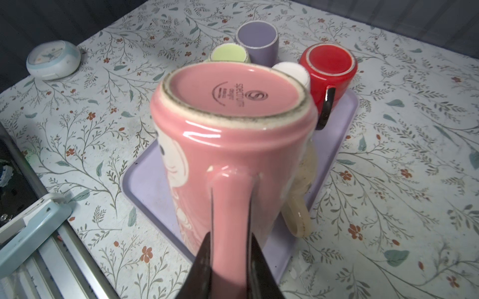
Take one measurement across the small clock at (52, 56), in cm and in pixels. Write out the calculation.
Real span ≈ 9.3 cm
Endpoints: (49, 41), (57, 78)
Span in pixels = sqrt((57 - 49)^2 + (78 - 41)^2) = 38 px
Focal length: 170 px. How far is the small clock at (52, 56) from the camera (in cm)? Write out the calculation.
Depth = focal length * real span / span in pixels = 170 * 9.3 / 38 = 41.6 cm
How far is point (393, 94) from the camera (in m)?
0.33
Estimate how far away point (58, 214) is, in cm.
24.8
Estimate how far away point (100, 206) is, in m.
0.27
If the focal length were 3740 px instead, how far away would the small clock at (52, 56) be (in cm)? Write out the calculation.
Depth = focal length * real span / span in pixels = 3740 * 9.3 / 38 = 915.3 cm
